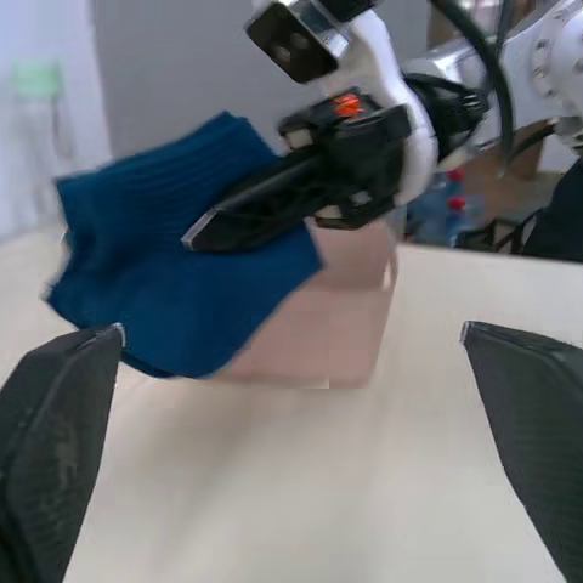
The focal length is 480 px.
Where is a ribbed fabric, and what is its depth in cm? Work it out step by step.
Location: (187, 306)
Opposite edges: (133, 157), (219, 367)
Size in the image = sqrt((219 - 133)**2 + (367 - 157)**2) = 227 px
Physical size ~ 9.2 cm
Distance from the camera = focal length * physical size / size in the image = 480 * 9.2 / 227 = 19.5 cm
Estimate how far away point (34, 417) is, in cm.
6.2
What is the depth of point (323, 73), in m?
0.207
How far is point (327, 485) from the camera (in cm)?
31.7
